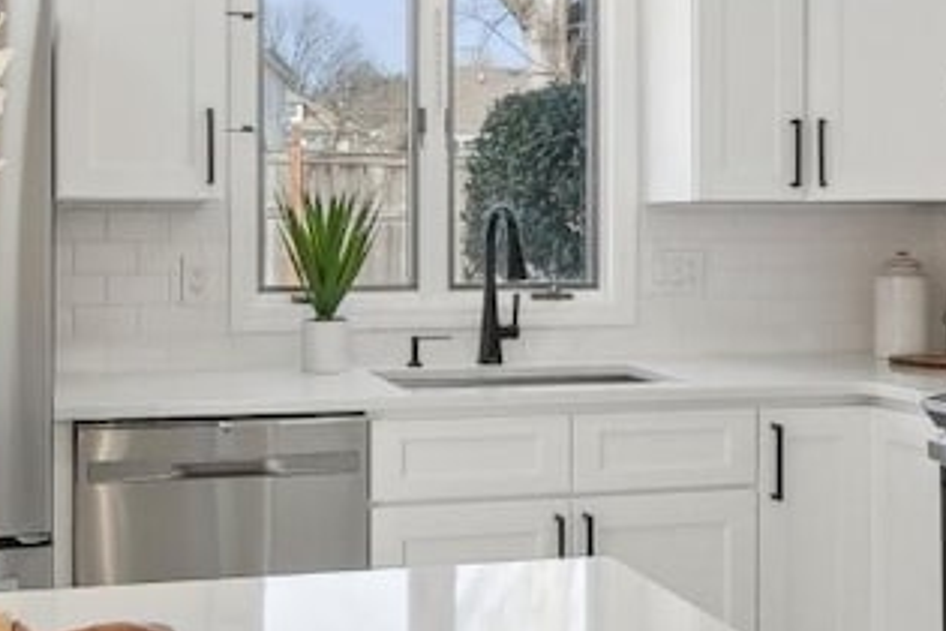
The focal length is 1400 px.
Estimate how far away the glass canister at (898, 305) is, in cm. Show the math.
Opposite edges: (901, 251), (901, 357)
Physical span ≈ 28.6 cm
Span in pixels = 357 − 251 = 106 px
Distance from the camera = focal length × physical span ÷ span in pixels = 1400 × 28.6 ÷ 106 = 377.7 cm
